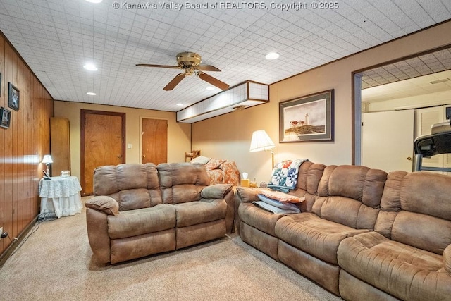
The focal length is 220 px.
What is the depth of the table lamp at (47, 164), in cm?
396.9
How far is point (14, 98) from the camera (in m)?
2.605
